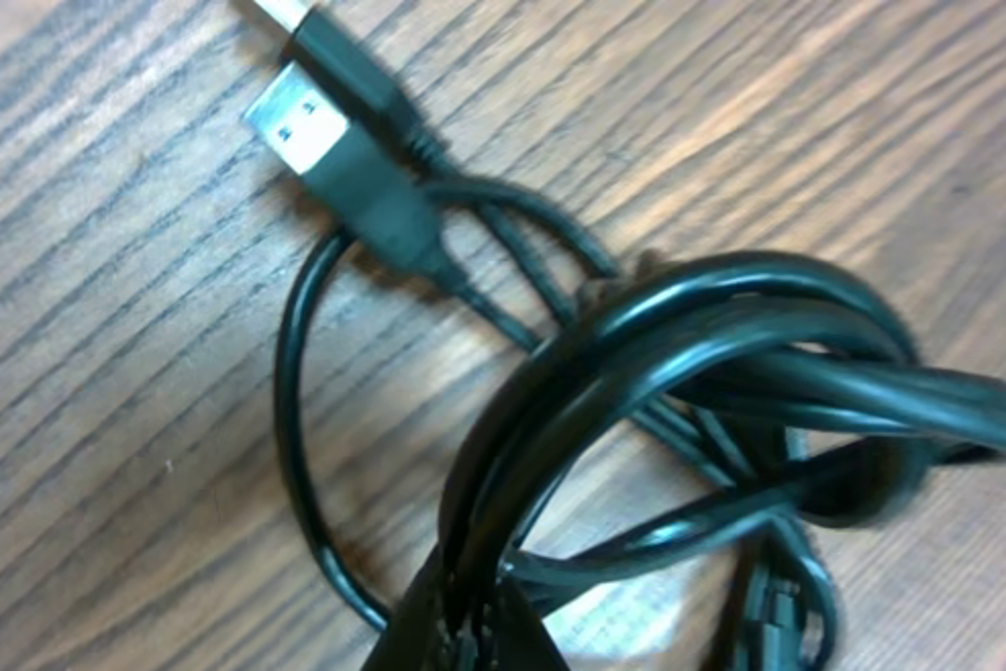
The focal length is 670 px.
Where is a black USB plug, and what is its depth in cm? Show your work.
Location: (345, 172)
Endpoints: (335, 214), (390, 159)
Size in the image = √((390 - 335)² + (214 - 159)²) = 78 px
True size ≈ 1.3 cm
Distance from the camera = focal length · true size / size in the image = 670 · 1.3 / 78 = 11.2 cm
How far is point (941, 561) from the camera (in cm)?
17.6
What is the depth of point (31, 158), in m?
0.13
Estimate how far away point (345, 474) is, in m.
0.14
